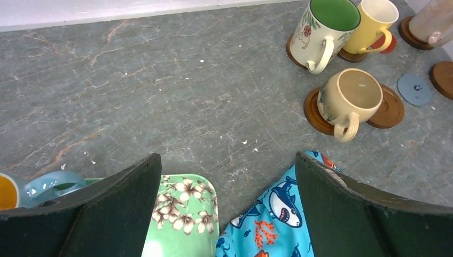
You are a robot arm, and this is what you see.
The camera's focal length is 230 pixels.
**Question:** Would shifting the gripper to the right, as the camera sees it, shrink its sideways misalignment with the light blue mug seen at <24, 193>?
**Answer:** no

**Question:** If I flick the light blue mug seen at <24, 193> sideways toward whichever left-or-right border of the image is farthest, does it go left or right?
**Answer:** right

